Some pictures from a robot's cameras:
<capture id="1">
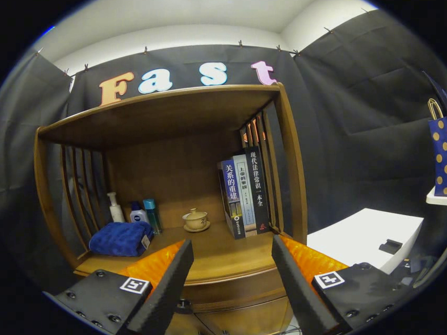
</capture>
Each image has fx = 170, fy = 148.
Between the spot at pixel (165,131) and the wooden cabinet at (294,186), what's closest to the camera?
wooden cabinet at (294,186)
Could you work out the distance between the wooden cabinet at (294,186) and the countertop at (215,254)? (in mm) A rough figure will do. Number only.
268
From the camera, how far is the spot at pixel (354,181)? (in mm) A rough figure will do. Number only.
1073
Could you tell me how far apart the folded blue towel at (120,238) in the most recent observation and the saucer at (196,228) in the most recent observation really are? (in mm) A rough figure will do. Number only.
259
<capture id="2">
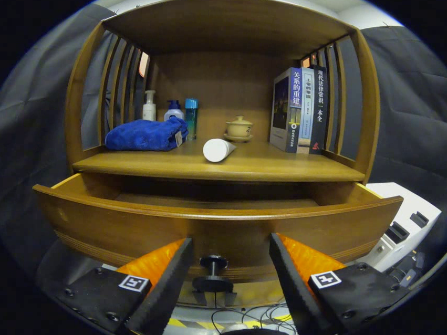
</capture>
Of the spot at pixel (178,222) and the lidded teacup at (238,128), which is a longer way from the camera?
lidded teacup at (238,128)
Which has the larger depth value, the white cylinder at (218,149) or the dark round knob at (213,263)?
white cylinder
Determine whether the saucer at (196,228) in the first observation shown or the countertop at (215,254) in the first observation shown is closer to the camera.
countertop
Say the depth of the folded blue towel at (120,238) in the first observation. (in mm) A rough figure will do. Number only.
392
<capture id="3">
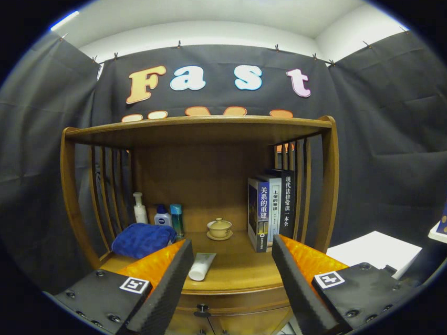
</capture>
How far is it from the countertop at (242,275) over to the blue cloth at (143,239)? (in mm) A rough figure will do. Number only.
315
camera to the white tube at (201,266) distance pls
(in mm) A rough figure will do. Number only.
377
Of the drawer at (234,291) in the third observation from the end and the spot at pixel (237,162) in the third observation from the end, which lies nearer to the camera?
drawer at (234,291) in the third observation from the end
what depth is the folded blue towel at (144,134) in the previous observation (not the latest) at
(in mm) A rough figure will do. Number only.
347
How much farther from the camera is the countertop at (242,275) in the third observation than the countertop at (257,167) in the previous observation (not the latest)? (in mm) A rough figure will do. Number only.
85
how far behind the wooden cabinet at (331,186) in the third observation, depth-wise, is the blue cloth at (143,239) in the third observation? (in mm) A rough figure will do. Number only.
145
